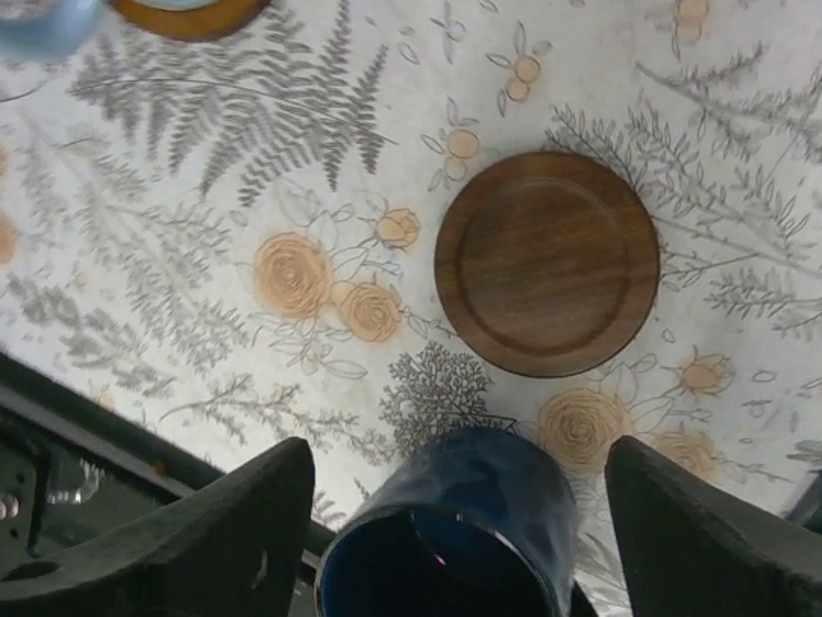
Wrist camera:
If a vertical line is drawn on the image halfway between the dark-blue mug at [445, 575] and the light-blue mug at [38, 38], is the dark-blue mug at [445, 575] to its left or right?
right
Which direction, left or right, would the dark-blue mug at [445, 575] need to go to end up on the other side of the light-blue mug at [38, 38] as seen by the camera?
left
